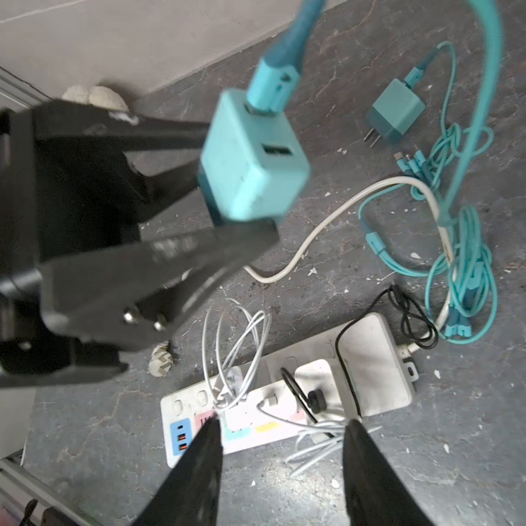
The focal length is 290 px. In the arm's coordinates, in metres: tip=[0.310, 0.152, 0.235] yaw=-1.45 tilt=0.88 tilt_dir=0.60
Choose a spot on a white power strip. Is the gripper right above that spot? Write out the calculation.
White power strip: at (384, 377)
Going straight down, the gripper lands at: (387, 380)
Gap right in the image ~ -0.003 m
Gap up in the image ~ 0.002 m
Image right, in the arm's axes = (cos(yaw), sin(yaw)) = (cos(-1.45), sin(-1.45)) = (0.121, -0.993)
Image up, in the arm's axes = (-sin(yaw), cos(yaw)) = (0.993, 0.121)
Move = gap right * image right + gap up * image up = -0.003 * (0.121, -0.993) + 0.002 * (0.993, 0.121) = (0.002, 0.003) m
Goal = tip + move = (0.310, 0.152) + (0.002, 0.003) = (0.312, 0.155) m
Length of the move = sqrt(0.002**2 + 0.003**2) = 0.004 m
Lined up (within 0.02 m)? 0.004 < 0.02, so yes
